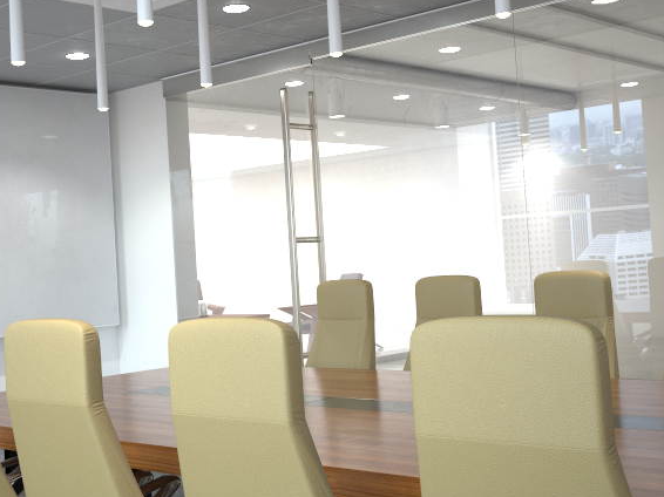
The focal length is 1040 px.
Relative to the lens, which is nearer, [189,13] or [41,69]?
[189,13]

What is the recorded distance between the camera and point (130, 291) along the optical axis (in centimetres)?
1105

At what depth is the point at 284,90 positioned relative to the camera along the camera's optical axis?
9.27m

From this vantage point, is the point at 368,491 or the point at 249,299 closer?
the point at 368,491

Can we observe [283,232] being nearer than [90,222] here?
Yes

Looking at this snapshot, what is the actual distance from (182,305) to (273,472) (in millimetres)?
7970

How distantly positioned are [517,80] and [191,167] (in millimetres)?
3667

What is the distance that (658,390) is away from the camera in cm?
466

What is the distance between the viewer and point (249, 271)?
988 cm

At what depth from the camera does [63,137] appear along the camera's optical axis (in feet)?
34.5

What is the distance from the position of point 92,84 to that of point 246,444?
855 centimetres

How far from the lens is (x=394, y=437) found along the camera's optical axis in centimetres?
376

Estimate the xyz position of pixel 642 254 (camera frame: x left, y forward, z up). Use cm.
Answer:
(-214, 748, -4)

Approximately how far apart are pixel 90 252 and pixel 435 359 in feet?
29.1

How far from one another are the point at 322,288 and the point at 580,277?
1837mm

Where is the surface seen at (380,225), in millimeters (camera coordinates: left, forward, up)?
(-406, 8887, 195)

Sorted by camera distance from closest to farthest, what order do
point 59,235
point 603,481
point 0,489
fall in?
point 603,481
point 0,489
point 59,235

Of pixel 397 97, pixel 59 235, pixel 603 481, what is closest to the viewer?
pixel 603 481

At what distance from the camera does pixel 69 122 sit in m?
10.6

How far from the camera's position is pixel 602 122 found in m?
7.62

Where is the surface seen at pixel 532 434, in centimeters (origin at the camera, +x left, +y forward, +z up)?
(-40, 214, -37)

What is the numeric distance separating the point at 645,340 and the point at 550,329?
18.6ft

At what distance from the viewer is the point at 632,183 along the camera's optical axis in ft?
24.6
